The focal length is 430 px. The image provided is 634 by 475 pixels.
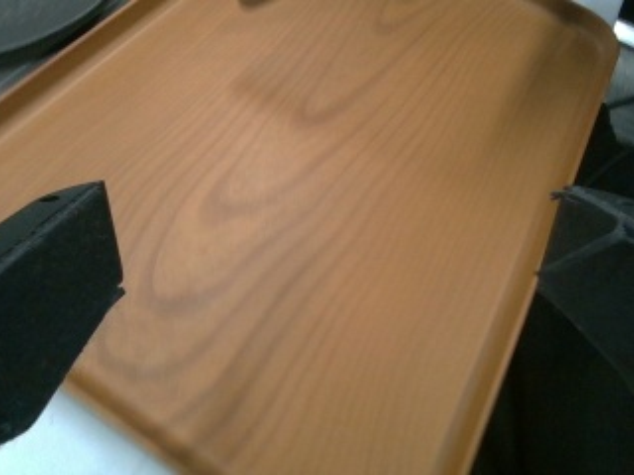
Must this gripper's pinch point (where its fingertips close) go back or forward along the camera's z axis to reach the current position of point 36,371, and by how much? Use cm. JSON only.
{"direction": "back", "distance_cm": 4.3}

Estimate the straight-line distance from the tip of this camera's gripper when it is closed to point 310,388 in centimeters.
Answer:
9.8

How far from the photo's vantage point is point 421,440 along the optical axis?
17.8cm

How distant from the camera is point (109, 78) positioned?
0.230 meters

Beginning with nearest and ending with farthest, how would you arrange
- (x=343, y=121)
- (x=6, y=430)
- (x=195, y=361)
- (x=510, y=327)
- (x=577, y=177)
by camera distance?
(x=6, y=430) < (x=195, y=361) < (x=510, y=327) < (x=343, y=121) < (x=577, y=177)

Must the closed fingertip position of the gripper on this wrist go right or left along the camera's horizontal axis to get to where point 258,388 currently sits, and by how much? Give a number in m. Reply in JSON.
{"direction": "left", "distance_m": 0.025}

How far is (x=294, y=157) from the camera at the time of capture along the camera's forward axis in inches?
8.95

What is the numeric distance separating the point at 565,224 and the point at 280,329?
0.424 feet

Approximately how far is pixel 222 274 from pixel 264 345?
3.7 cm

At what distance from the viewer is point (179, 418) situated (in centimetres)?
16.6

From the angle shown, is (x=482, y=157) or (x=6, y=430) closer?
(x=6, y=430)

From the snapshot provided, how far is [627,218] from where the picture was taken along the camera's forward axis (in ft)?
0.234

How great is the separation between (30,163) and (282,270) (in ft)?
0.434

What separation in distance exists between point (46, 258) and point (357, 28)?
26.3 cm

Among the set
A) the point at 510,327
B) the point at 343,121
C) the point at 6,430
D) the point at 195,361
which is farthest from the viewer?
the point at 343,121

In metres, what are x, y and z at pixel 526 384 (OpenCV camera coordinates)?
(0.105, 0.074, 0.219)

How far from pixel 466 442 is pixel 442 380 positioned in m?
0.026

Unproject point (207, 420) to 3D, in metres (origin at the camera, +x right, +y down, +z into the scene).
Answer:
(-0.043, 0.072, 0.167)

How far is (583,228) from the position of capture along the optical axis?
7.9cm

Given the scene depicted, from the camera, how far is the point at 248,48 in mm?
255

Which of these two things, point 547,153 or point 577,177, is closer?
point 547,153

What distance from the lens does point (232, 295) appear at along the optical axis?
190mm

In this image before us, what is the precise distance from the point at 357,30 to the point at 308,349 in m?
0.206

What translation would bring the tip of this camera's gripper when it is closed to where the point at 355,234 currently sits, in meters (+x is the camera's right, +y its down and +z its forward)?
(0.018, 0.003, 0.106)

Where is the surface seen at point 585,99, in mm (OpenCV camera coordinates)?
(173, -89, 282)

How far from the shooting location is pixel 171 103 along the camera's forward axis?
0.229 m

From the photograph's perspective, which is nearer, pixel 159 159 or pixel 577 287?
pixel 577 287
